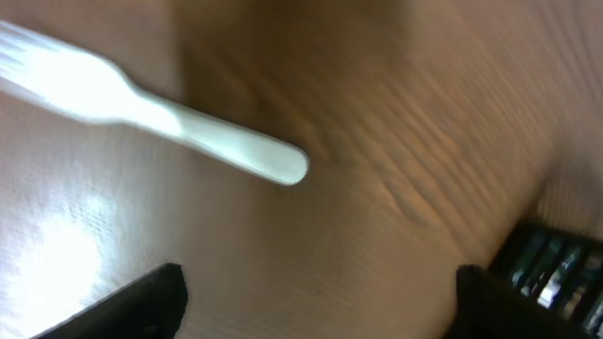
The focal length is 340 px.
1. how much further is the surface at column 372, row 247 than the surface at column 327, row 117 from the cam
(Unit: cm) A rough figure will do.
4 centimeters
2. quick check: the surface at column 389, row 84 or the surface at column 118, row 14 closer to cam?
the surface at column 118, row 14
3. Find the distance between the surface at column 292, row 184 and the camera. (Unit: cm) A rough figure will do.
22 centimeters
